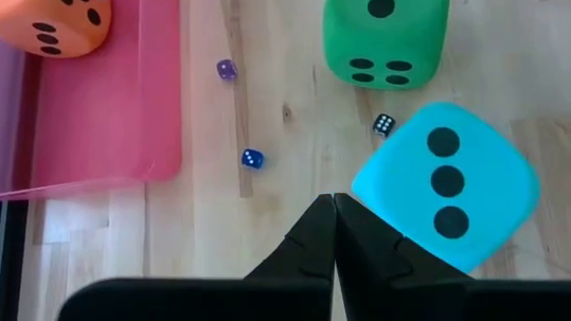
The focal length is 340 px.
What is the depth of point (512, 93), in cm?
25.8
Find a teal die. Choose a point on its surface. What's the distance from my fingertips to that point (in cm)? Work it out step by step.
Where the fingertips would meet: pixel (334, 206), depth ~ 11.0 cm
Teal die: pixel (447, 182), depth ~ 18.1 cm
Ahead = object depth - fingertip depth = 18.1 - 11.0 = 7.1 cm
Right of the fingertips ~ 6.7 cm
Down from the fingertips ~ 0.0 cm
Straight-line distance = sqrt(ahead**2 + right**2 + down**2) = sqrt(7.1**2 + 6.7**2 + 0.0**2) = 9.8 cm
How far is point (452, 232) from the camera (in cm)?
17.5
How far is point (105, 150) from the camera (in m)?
0.33
